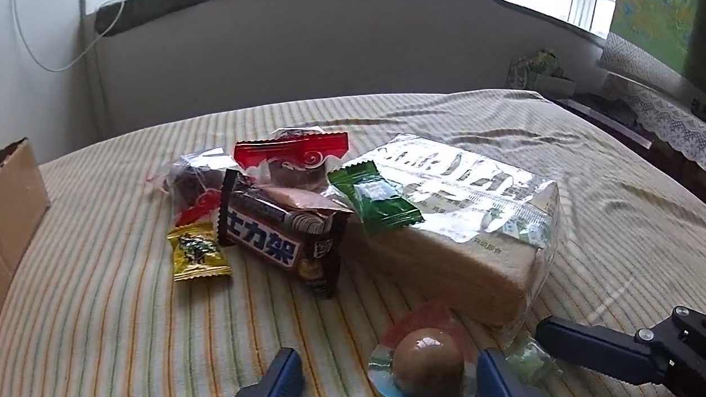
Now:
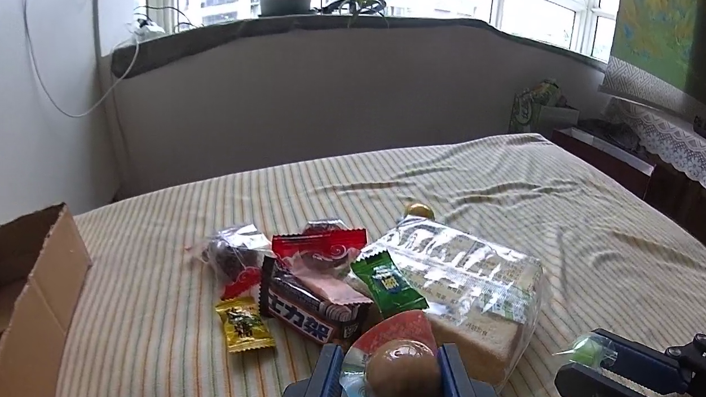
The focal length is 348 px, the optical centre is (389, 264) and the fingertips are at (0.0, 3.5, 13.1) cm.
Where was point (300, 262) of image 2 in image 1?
[266, 172]
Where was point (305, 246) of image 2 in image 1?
[273, 152]
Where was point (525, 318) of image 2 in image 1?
[545, 240]
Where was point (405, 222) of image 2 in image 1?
[395, 141]
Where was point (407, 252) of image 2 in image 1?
[397, 165]
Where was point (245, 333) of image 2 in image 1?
[196, 259]
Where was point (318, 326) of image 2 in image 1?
[282, 244]
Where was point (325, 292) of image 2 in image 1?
[292, 200]
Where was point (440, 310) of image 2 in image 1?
[439, 224]
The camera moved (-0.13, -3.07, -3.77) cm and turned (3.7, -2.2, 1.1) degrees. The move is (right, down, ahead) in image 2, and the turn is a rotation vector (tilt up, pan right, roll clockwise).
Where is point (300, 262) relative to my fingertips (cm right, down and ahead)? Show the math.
Match in image 1: (266, 172)
Lens distortion: too large to triangulate
Depth ≈ 19.2 cm
Right of the camera ≈ -5.1 cm
Down from the camera ≈ -0.1 cm
From the fingertips = (right, down, depth) − fingertips = (-5.1, -0.1, 19.2) − (0.0, 3.5, 13.1) = (-5.1, -3.6, 6.1) cm
Between the fingers? no
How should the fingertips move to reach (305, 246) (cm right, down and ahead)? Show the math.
Match in image 1: (273, 152)
Lens distortion: too large to triangulate
Depth ≈ 19.1 cm
Right of the camera = (x − centre x) × depth ÷ focal length = (305 − 389) × 19.1 ÷ 348 = -4.6 cm
Down from the camera = (y − centre y) × depth ÷ focal length = (246 − 264) × 19.1 ÷ 348 = -1.0 cm
From the fingertips = (right, down, depth) − fingertips = (-4.6, -1.0, 19.1) − (0.0, 3.5, 13.1) = (-4.6, -4.5, 6.0) cm
Between the fingers? no
